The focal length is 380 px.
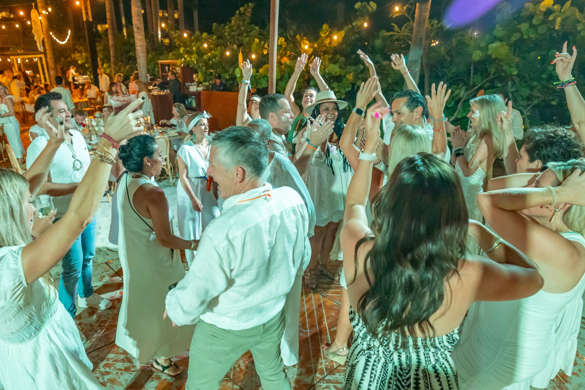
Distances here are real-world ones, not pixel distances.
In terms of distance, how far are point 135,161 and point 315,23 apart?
515 inches

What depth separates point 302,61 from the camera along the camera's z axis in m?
4.76

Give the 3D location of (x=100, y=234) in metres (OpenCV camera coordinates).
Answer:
(-2.74, 0.57, 4.99)

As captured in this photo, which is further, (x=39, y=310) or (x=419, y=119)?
(x=419, y=119)

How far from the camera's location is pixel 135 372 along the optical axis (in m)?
2.78

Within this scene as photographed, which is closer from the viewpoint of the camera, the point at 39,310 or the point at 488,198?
the point at 39,310

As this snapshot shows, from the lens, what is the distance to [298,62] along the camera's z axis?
4758 mm

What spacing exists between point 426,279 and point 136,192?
172cm

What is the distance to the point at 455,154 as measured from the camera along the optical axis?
5737mm

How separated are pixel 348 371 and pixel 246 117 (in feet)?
10.7

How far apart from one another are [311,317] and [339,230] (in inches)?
46.6

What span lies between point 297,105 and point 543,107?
230 inches

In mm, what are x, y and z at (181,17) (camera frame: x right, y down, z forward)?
(-5876, -9240, 19222)

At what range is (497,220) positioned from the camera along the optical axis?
1.76m

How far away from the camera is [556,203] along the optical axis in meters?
1.69

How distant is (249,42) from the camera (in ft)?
40.5

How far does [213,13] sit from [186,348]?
18.5 meters

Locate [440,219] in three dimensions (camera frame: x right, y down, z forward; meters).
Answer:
(0.48, 0.09, 1.36)

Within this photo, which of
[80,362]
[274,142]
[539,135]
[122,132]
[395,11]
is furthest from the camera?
[395,11]

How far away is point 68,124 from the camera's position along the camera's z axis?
11.1ft

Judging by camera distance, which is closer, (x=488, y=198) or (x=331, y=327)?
(x=488, y=198)

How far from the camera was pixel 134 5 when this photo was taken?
13126mm

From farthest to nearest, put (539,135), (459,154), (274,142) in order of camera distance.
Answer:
(459,154) → (274,142) → (539,135)
